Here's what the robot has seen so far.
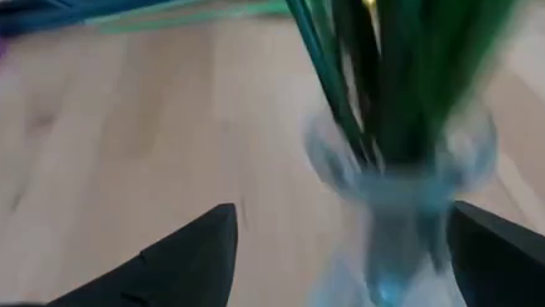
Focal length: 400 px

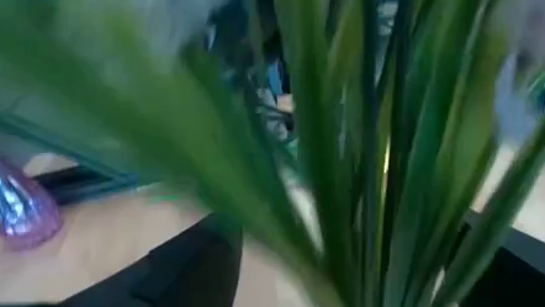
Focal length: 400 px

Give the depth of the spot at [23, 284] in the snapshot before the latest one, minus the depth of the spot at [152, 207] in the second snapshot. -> -0.274m.
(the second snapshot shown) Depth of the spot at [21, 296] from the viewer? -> Approximately 0.435m.
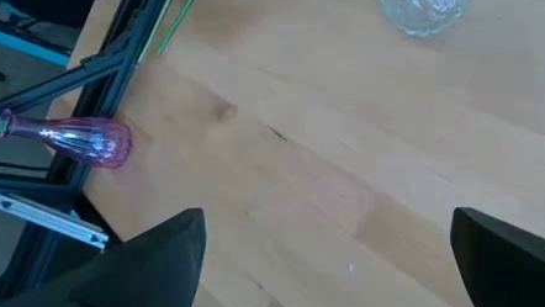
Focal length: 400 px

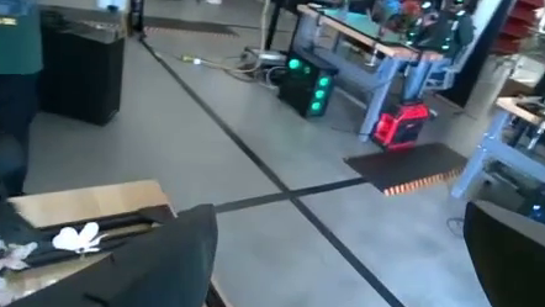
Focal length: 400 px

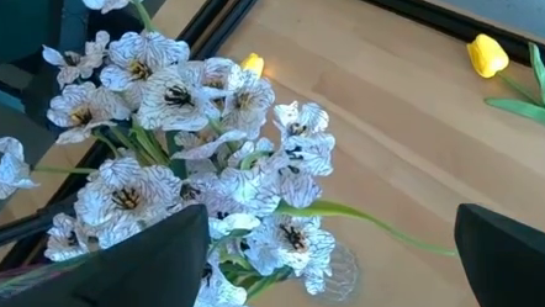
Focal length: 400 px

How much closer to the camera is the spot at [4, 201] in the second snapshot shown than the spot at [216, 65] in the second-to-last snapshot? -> 3.814m.
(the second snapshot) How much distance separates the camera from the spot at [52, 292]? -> Approximately 0.430m.
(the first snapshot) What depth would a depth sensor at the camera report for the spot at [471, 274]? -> Approximately 0.085m.
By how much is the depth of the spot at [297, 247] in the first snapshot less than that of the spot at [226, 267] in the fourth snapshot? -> 1.680m.
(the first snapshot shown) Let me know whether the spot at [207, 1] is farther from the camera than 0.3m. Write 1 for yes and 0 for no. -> 1
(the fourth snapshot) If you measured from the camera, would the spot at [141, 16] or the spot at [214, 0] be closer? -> The spot at [141, 16].
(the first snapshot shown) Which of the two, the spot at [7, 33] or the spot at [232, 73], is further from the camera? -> The spot at [7, 33].
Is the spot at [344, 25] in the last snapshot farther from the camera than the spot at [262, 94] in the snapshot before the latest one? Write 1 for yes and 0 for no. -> 0
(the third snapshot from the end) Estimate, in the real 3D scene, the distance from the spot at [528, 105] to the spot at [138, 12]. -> Approximately 0.505m.
